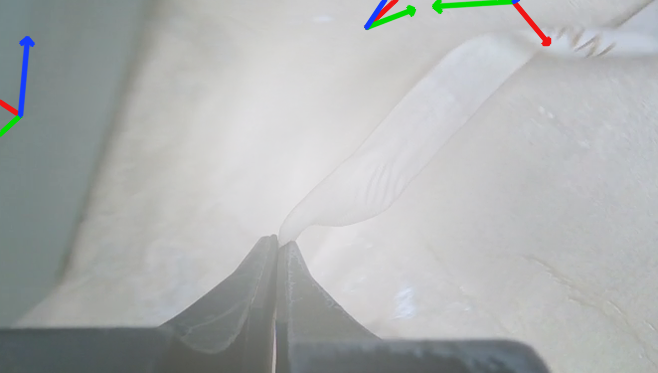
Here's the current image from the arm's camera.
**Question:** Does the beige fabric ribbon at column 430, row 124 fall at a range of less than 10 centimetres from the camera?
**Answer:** No.

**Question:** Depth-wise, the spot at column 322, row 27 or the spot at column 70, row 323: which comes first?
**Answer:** spot at column 322, row 27

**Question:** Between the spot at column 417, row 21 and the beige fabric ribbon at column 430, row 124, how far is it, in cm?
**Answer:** 5.2

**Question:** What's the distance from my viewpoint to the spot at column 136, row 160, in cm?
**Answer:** 25.2

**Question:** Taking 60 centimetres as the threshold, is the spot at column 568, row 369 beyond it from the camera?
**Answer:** No.

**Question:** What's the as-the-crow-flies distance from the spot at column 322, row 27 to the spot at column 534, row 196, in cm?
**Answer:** 14.0

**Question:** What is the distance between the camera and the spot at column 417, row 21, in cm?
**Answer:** 21.5

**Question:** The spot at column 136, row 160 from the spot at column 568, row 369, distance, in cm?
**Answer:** 27.7

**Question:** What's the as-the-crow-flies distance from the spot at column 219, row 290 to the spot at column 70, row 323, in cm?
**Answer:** 26.0

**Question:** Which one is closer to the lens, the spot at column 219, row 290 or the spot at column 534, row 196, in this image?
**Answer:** spot at column 219, row 290

